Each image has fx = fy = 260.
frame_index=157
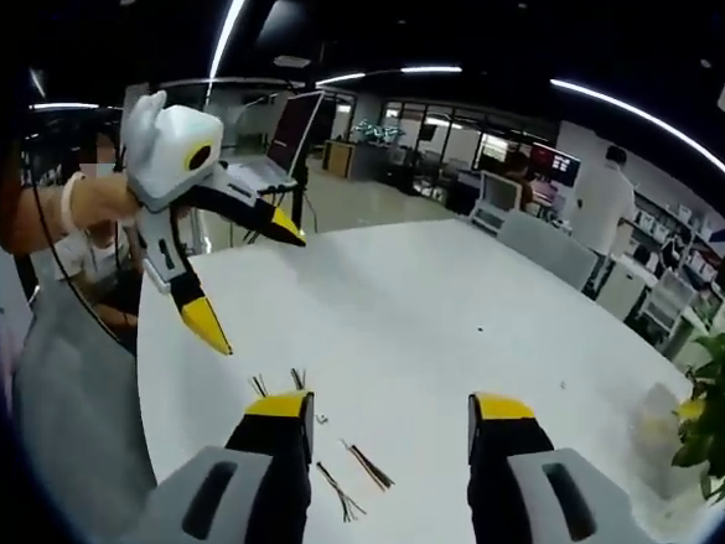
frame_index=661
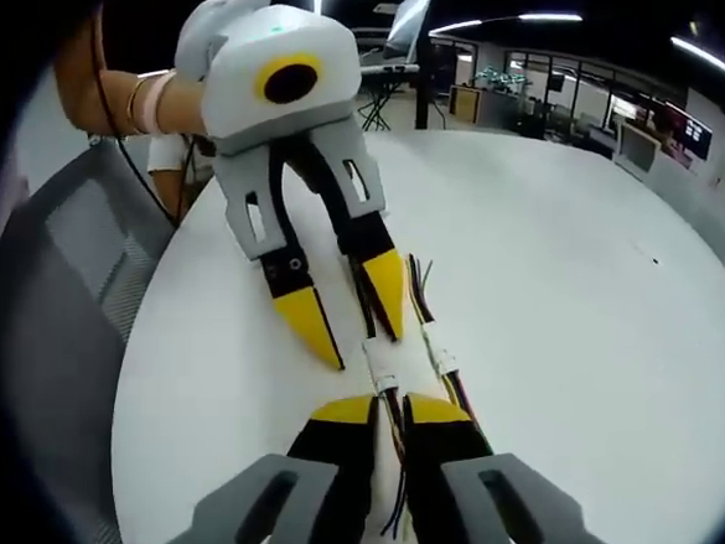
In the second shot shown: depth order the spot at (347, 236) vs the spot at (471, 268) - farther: The spot at (471, 268).
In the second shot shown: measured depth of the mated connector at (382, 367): 14 centimetres.
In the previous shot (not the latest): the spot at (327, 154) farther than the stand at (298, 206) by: 392 centimetres.
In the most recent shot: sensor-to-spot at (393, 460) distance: 10 centimetres.
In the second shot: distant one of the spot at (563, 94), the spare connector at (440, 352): The spot at (563, 94).
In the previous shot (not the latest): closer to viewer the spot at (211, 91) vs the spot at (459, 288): The spot at (459, 288).
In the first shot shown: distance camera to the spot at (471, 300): 57 centimetres.
